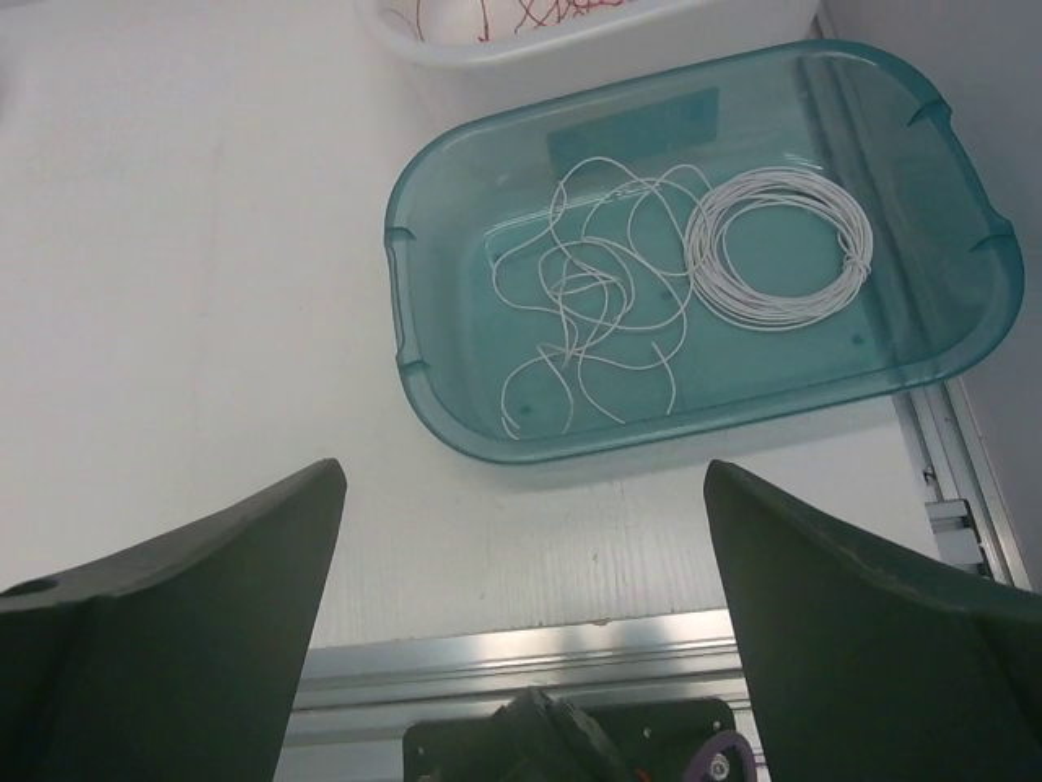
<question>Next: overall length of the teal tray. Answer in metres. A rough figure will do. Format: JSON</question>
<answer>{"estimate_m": 0.37}</answer>
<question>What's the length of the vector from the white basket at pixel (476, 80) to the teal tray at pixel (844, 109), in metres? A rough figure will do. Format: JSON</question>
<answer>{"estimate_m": 0.27}</answer>
